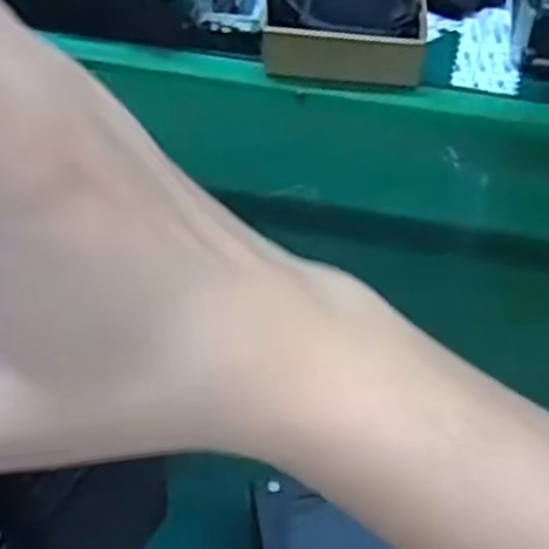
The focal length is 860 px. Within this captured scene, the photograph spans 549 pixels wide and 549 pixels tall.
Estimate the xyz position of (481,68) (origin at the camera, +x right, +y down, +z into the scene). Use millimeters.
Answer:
(223, -222, 918)

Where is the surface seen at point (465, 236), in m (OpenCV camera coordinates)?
(0.177, -0.036, 0.786)

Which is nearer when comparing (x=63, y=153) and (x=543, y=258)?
(x=63, y=153)

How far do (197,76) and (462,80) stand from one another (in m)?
0.279

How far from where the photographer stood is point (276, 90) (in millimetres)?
906

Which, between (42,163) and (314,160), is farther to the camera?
(314,160)

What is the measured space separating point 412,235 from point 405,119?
127 millimetres

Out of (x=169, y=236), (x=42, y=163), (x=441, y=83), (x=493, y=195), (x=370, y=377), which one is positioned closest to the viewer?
(x=42, y=163)

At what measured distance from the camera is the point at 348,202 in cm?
82.7

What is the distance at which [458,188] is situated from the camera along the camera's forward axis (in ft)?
2.652

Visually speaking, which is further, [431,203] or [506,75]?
[506,75]

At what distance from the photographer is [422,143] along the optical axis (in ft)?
2.732

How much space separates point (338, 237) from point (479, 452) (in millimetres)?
606

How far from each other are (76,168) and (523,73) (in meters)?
0.840

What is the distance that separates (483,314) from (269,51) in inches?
14.71

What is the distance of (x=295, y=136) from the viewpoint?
0.864m

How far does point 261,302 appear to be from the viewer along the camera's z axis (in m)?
0.189

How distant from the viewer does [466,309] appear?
0.712 metres

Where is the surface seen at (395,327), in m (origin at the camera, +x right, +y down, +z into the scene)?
(0.031, 0.014, 0.219)

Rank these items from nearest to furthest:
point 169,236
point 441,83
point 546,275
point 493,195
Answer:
point 169,236 < point 546,275 < point 493,195 < point 441,83

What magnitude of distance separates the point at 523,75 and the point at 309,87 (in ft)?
0.765

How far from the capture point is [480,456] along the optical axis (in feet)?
0.674

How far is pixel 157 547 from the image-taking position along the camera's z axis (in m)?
0.511
